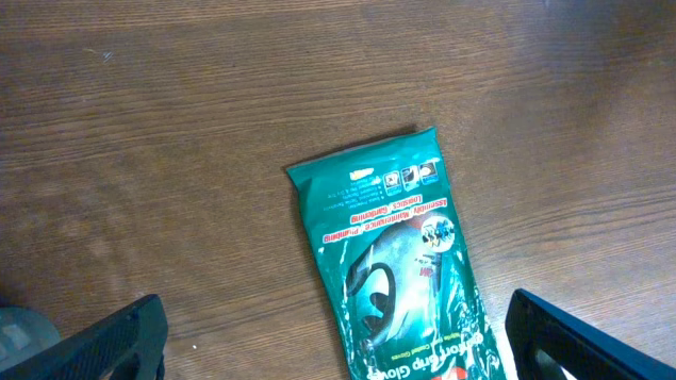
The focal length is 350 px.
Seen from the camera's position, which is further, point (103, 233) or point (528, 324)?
point (103, 233)

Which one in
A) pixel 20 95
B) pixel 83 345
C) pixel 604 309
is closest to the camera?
pixel 83 345

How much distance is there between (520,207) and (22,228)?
1.432 feet

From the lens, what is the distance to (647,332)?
359mm

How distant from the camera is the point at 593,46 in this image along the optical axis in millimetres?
372

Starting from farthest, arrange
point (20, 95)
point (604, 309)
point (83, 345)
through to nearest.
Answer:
point (604, 309) → point (20, 95) → point (83, 345)

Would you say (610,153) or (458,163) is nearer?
(458,163)

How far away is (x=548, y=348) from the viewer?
0.250ft

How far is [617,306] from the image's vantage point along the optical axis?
0.355 metres

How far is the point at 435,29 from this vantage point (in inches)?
13.45

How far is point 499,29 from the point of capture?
35.4 centimetres

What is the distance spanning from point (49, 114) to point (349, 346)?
314mm

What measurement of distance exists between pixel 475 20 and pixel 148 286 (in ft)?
1.296

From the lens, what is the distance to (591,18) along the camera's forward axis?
0.374 meters

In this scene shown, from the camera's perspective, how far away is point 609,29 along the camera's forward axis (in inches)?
14.84

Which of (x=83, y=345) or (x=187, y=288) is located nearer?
(x=83, y=345)

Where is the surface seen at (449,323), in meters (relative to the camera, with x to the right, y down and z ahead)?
(0.099, 0.118, 0.304)

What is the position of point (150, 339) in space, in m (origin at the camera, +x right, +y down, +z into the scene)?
(-0.048, 0.038, 0.088)

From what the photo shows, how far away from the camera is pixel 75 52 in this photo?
285mm

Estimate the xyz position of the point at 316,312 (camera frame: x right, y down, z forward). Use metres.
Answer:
(-0.019, 0.108, 0.304)

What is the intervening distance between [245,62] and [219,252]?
0.169m

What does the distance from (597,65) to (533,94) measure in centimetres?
8.9

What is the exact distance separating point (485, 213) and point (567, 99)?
6.14 inches
